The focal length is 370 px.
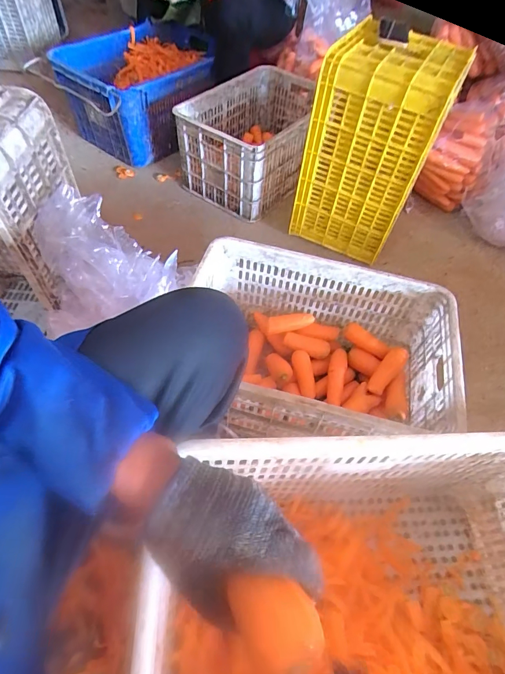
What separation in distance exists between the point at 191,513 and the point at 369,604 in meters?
0.529

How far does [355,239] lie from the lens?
3.759 ft

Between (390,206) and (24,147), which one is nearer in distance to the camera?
(24,147)

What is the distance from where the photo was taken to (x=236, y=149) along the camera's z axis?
1.134m

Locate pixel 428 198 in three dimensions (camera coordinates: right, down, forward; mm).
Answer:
(633, -498, 1344)

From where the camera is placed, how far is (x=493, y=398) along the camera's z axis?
0.992 metres

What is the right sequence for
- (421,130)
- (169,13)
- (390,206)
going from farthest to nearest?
(169,13) > (390,206) > (421,130)

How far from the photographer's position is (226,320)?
0.448 metres

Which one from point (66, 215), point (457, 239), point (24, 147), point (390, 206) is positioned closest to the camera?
point (24, 147)

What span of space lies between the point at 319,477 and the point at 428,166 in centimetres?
108.3

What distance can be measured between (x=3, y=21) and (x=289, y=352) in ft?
6.913

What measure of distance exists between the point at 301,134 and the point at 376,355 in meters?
0.775

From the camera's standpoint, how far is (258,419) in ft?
2.318

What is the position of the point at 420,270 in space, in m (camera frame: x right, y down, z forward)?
(0.566, -0.225, 1.261)

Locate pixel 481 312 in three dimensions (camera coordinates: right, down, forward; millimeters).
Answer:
(739, -77, 1208)

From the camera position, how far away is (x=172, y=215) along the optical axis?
1379 mm

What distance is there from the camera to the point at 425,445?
1.781 ft

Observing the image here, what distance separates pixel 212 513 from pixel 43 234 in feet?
2.192

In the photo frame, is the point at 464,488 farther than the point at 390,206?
No

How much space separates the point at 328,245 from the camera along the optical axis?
1.213 meters

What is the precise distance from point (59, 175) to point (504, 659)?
48.48 inches

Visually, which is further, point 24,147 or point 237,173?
point 237,173

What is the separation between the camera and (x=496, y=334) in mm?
1174
